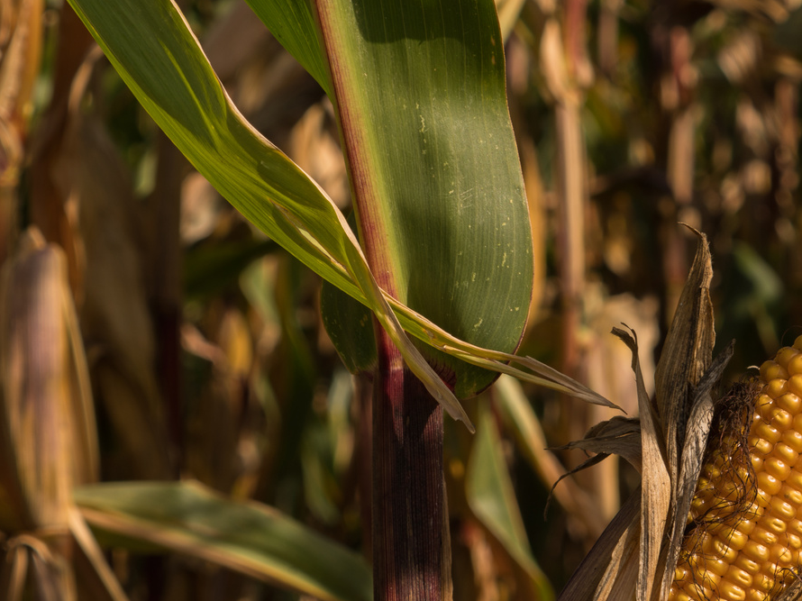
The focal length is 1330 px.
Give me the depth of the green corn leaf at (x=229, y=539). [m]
0.687
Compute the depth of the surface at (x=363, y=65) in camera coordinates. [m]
0.447
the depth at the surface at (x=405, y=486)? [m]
0.468
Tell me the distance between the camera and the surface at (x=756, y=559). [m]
0.486
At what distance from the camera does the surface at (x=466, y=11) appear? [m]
0.446
